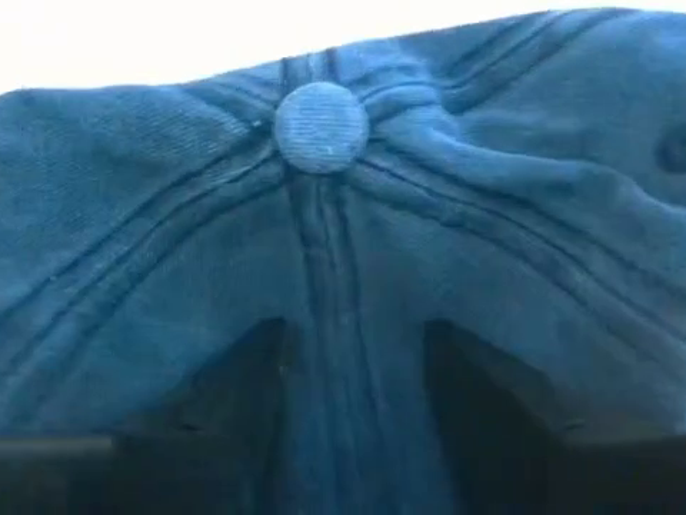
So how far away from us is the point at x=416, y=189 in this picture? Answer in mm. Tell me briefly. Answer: The point at x=416, y=189 is at a depth of 104 mm.
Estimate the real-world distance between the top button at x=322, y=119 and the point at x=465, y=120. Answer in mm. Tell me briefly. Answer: Going straight from the top button at x=322, y=119 to the point at x=465, y=120 covers 33 mm.
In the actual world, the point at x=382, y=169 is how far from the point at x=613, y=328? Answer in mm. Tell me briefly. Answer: The distance of the point at x=382, y=169 from the point at x=613, y=328 is about 58 mm.
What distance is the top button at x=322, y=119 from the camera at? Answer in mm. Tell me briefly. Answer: From the viewpoint of this photo, the top button at x=322, y=119 is 103 mm away.
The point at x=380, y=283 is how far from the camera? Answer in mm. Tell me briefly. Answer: Seen from the camera, the point at x=380, y=283 lies at a depth of 104 mm.
